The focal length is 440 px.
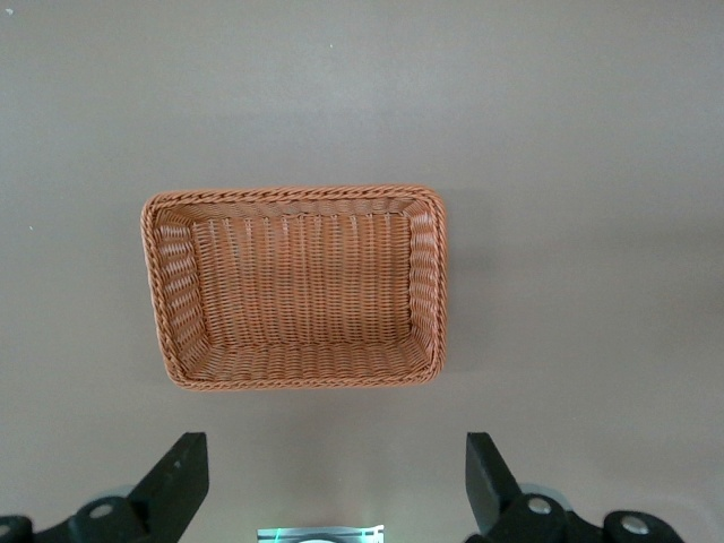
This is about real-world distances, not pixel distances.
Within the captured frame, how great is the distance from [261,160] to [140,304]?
24.9cm

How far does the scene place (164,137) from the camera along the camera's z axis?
0.522 meters

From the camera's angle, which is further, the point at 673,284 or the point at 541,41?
the point at 673,284

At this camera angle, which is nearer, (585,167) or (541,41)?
(541,41)

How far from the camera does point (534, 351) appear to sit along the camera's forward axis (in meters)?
0.598

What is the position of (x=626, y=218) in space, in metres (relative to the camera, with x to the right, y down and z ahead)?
(0.333, -0.074, 0.556)

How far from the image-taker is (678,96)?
522 millimetres

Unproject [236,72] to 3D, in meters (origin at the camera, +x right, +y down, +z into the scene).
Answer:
(-0.149, -0.237, 0.507)

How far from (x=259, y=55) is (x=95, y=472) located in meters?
0.615

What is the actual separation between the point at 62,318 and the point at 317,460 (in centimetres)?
39.6

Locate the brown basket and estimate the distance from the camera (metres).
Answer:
(436, 283), 0.508 metres

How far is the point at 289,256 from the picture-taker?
21.81 inches

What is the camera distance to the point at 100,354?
1.923 ft

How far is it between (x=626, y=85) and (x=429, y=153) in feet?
0.809

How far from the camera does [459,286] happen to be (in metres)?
0.574

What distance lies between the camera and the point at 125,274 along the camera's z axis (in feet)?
1.840

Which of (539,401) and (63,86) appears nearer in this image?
(63,86)

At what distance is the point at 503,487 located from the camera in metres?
0.115
